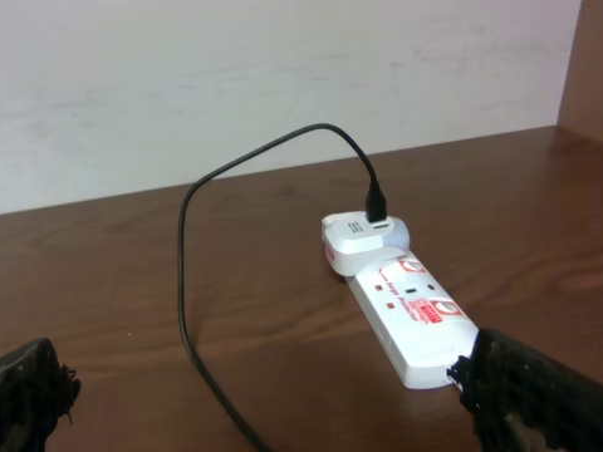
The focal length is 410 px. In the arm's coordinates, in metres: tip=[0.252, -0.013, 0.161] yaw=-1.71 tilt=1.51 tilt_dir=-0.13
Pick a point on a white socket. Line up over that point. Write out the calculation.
White socket: at (408, 308)
Where the gripper would land: below the image
Gap right in the image ~ 0.096 m
Gap up in the image ~ 0.174 m
Image right, in the arm's axes = (cos(yaw), sin(yaw)) = (cos(-1.71), sin(-1.71)) = (-0.139, -0.990)
Image up, in the arm's axes = (-sin(yaw), cos(yaw)) = (0.990, -0.139)
Move = gap right * image right + gap up * image up = 0.096 * (-0.139, -0.990) + 0.174 * (0.990, -0.139) = (0.159, -0.119) m
Goal = tip + move = (0.252, -0.013) + (0.159, -0.119) = (0.411, -0.132) m
Length of the move = sqrt(0.159**2 + (-0.119)**2) = 0.199 m
Already lined up (within 0.02 m)? 0.199 >= 0.02, so no
